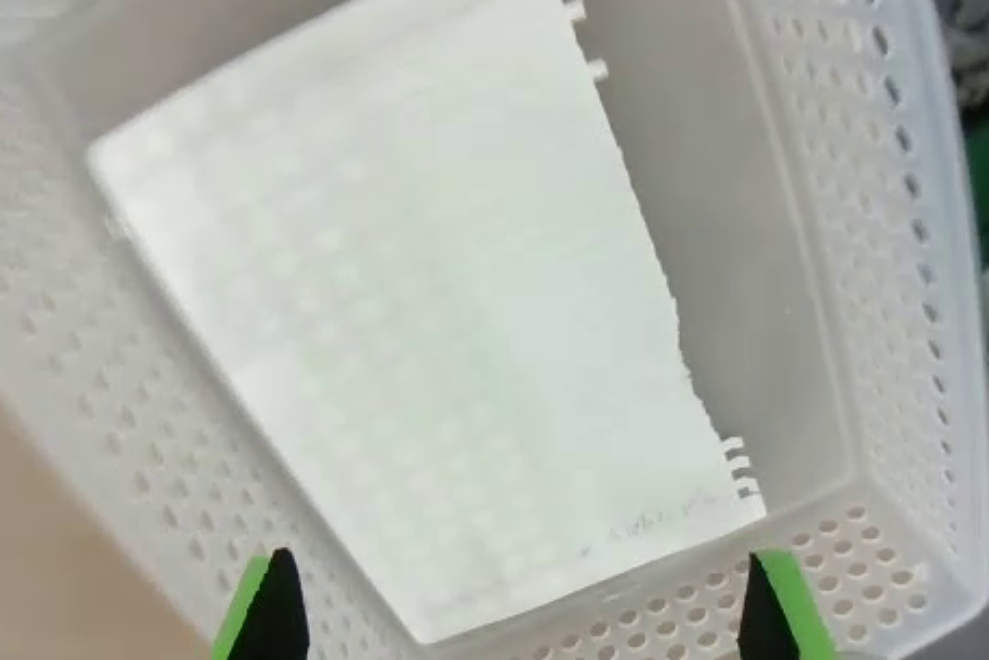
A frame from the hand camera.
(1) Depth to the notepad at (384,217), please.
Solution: ~0.212 m
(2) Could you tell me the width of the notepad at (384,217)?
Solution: ~0.135 m
